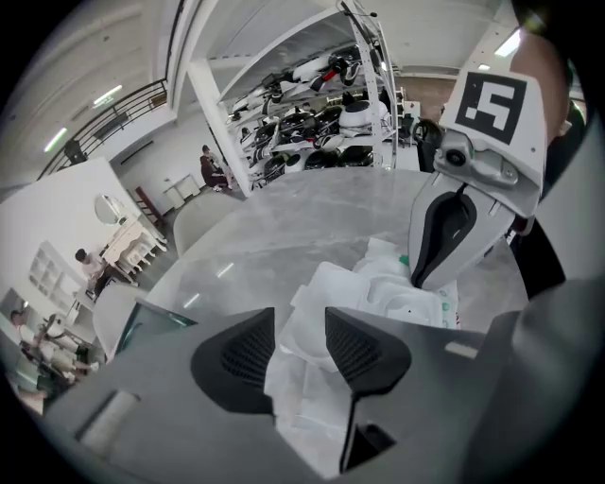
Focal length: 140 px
In terms of depth, which comes first from the camera: the surface at 351,218 or the raised white lid at 317,295? It looks like the raised white lid at 317,295 is nearer.
The surface at 375,208 is how far from the camera? Estimated at 10.8 inches.
Work out how far the surface at 388,290 is from the camera's viewpoint. Close to 4.8 inches.
How far back from the lens is the surface at 261,114? Approximately 51.1 inches.
Estimate depth: the surface at 384,117. Close to 31.9 inches.
Given the surface at 396,288 and the surface at 290,199, return the one closer to the camera. The surface at 396,288, by the look of it.
Give an estimate of the distance between the raised white lid at 317,295 and the surface at 396,288. Around 3.1 inches.
Distance of the surface at 351,218 relative to the surface at 261,114? The distance is about 71.5 inches.
